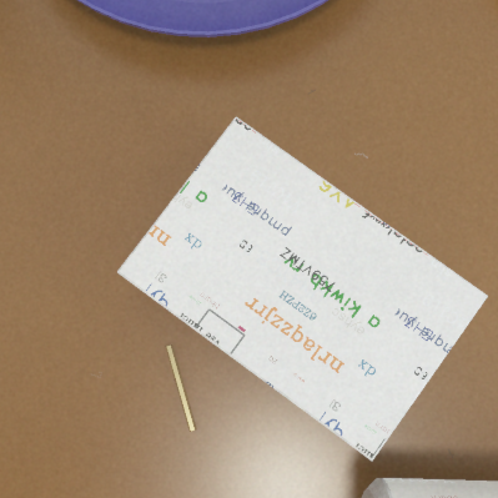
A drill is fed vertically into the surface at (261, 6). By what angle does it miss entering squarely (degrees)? about 28°
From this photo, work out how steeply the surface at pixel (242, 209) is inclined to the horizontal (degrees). about 0°
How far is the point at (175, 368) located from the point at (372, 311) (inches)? about 3.4 inches
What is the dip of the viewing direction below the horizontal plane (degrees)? about 80°
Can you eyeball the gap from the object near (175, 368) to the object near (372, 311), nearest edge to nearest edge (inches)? about 0.4 inches
